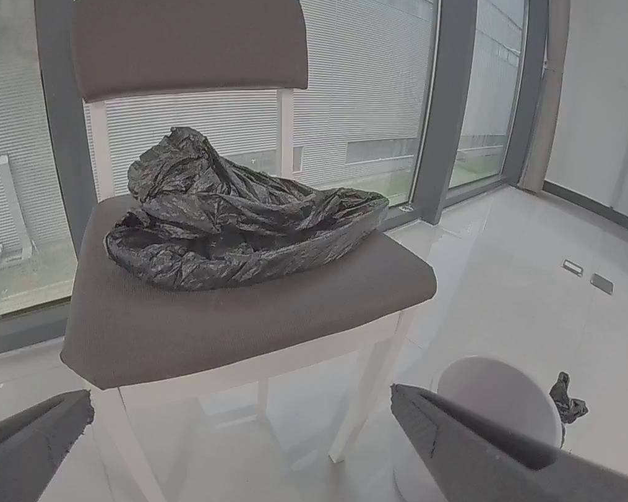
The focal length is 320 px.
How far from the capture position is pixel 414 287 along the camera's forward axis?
330mm

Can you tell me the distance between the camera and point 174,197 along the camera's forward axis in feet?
0.92

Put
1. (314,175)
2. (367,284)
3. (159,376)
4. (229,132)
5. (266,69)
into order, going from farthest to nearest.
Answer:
1. (314,175)
2. (229,132)
3. (266,69)
4. (367,284)
5. (159,376)

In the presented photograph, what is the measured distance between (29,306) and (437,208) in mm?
1651

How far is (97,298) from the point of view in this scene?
225mm

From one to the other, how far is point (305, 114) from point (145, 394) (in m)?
0.95

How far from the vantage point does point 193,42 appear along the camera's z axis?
0.41m

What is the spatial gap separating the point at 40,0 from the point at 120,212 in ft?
1.28

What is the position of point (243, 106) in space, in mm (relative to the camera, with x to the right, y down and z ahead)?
(-179, -394, 809)

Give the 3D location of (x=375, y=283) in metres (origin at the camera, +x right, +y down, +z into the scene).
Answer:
(0.061, 0.032, 0.322)

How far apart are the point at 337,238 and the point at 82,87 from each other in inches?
16.06

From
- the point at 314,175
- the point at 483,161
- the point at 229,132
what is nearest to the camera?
the point at 229,132

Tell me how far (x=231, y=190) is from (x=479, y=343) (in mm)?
845

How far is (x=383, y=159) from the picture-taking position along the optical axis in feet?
4.46

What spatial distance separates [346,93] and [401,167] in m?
0.52

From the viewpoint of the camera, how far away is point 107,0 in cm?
31.2

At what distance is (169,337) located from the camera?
21.8cm

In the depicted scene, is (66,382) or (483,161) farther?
(483,161)

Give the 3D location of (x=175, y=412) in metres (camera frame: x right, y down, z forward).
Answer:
(-0.264, 0.333, 0.565)

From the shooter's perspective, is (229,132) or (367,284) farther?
(229,132)

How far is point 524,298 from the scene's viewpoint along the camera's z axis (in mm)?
1110

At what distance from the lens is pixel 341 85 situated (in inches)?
40.94

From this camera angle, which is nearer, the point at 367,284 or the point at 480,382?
the point at 367,284
